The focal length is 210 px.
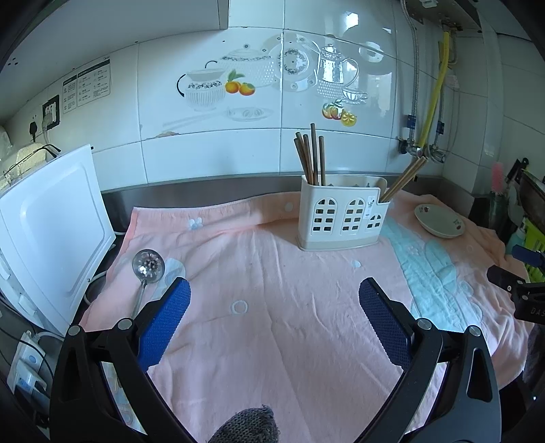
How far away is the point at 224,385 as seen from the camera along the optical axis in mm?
188

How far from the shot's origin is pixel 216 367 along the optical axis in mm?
209

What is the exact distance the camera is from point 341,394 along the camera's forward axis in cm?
17.8

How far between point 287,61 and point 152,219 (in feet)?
1.576

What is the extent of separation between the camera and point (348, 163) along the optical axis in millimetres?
527

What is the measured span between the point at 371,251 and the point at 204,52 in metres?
0.565

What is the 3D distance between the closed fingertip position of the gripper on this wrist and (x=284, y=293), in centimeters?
21.5

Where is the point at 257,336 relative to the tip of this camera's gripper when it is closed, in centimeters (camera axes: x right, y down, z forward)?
(-2.3, 12.5, 12.6)

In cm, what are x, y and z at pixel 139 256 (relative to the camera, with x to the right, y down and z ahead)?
(-24.5, 6.5, 31.9)

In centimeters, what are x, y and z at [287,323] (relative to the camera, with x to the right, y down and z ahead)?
(1.9, 14.8, 27.7)

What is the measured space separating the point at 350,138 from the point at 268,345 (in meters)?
0.495

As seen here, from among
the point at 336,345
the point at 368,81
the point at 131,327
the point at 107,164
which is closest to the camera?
the point at 131,327

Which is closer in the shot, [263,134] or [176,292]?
[176,292]

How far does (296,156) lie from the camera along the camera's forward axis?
49.2 cm

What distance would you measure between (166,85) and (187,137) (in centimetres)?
13.6

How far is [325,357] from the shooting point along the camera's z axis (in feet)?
0.744

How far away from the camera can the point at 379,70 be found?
1.312 ft

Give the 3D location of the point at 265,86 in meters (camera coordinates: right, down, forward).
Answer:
(-0.021, -0.292, 0.390)

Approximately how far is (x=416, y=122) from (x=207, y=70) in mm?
604

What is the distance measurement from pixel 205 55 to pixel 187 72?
2.06 inches

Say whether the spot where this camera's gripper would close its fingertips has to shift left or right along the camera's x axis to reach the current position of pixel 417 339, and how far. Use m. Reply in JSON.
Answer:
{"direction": "right", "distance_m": 0.056}

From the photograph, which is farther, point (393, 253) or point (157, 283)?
point (393, 253)

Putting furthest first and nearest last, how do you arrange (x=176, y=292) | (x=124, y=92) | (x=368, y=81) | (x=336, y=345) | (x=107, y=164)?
(x=368, y=81), (x=107, y=164), (x=124, y=92), (x=336, y=345), (x=176, y=292)

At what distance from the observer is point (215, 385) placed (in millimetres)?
187

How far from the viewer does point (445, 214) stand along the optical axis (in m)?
0.523

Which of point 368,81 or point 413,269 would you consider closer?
point 413,269

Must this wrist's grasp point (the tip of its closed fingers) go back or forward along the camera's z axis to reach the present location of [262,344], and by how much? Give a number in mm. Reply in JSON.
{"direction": "forward", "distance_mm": 115}
